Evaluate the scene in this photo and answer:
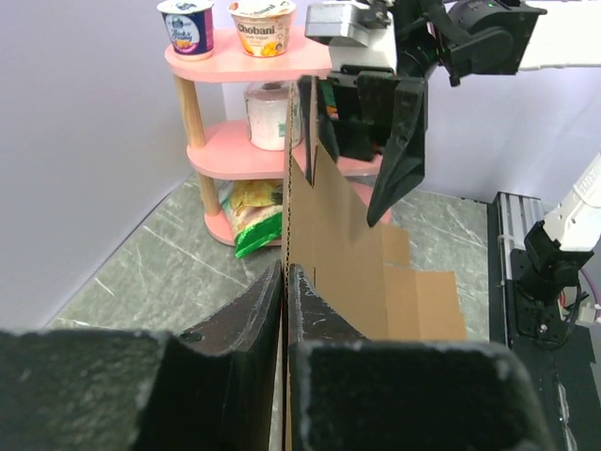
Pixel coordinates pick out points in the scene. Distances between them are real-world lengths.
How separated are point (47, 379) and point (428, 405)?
0.108ft

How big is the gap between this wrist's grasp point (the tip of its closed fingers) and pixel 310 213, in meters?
0.07

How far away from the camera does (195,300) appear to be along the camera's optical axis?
2.150ft

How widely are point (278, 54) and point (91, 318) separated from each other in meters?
0.53

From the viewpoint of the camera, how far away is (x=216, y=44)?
1.799 ft

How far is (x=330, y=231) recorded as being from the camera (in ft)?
0.80

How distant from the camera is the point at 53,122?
54.7 centimetres

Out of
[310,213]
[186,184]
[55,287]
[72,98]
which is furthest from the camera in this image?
[186,184]

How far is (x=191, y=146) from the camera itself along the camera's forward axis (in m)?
0.65

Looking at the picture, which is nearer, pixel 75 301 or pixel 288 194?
pixel 288 194

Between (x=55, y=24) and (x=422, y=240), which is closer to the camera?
(x=55, y=24)

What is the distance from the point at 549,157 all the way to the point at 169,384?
940 millimetres

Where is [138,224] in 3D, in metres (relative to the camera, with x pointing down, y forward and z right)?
(-0.008, 0.797, -0.350)

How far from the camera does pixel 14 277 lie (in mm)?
551

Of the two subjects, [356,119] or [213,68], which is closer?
[356,119]

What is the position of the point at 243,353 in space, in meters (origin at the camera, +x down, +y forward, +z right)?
(0.021, 0.061, -0.009)

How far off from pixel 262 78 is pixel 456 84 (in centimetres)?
25.8

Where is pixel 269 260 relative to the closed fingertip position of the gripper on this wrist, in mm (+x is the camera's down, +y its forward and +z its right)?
(47, 572, -53)

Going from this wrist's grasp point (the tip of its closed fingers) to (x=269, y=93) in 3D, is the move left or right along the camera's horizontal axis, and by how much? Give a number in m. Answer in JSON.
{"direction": "left", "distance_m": 0.041}

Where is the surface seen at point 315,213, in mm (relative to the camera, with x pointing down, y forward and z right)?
(-8, 221, 10)

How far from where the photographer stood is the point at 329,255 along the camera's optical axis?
0.765ft

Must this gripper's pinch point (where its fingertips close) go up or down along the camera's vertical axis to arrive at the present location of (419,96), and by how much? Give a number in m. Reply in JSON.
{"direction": "up", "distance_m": 0.119}

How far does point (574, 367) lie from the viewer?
1.848 ft

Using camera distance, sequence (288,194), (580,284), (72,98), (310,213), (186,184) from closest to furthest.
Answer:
(288,194), (310,213), (72,98), (580,284), (186,184)

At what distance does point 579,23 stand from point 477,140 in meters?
0.48

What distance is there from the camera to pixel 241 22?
1.607ft

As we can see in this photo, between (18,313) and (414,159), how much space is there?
2.064 feet
